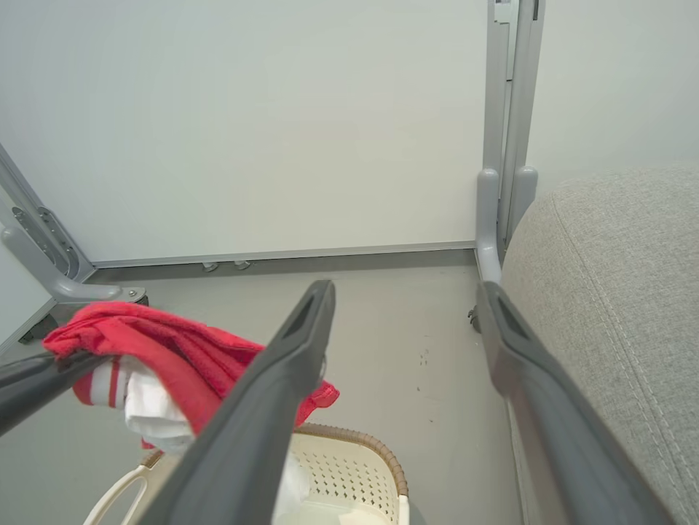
> Pixel <657, 418> to pixel <73, 463>, how far?
A) 82.2 centimetres B) 47.5 centimetres
A
> Pixel <615, 152> to pixel <108, 338>, how far?
A) 42.1 centimetres B) 76.8 centimetres C) 23.1 centimetres D) 140.1 centimetres
B
> Pixel <602, 253> to pixel <413, 397>, how far?
A) 61.3 centimetres B) 40.9 centimetres
B
> Can you tell how far pixel <413, 397> is from the camera?
A) 33.1 centimetres B) 58.6 centimetres C) 18.7 centimetres
B
> Can you tell how far pixel <73, 463> is from the camera?
A) 61.5 centimetres B) 97.8 centimetres
A
> Give me the depth of pixel <689, 150>.
A) 86.1 centimetres B) 56.2 centimetres
B
